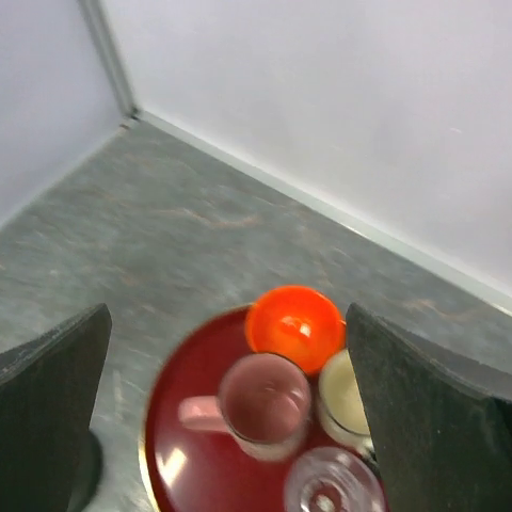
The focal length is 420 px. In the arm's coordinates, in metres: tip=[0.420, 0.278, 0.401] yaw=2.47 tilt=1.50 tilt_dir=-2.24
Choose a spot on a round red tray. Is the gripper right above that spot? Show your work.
Round red tray: pixel (195, 472)
Going straight down, the gripper lands at: (264, 479)
Offset right in the picture: about -0.076 m
Offset up in the picture: about 0.009 m
Picture right, in the arm's axes = (cos(yaw), sin(yaw)) = (cos(2.47), sin(2.47)) = (-0.783, 0.622)
Picture up, in the arm's axes = (-sin(yaw), cos(yaw)) = (-0.622, -0.783)
Move = offset right * picture right + offset up * picture up = -0.076 * (-0.783, 0.622) + 0.009 * (-0.622, -0.783) = (0.054, -0.054) m
New position = tip + move = (0.420, 0.278) + (0.054, -0.054) = (0.474, 0.224) m
Length of the move = sqrt(0.054^2 + (-0.054)^2) = 0.076 m
Lined up (within 0.02 m)? 0.076 >= 0.02, so no
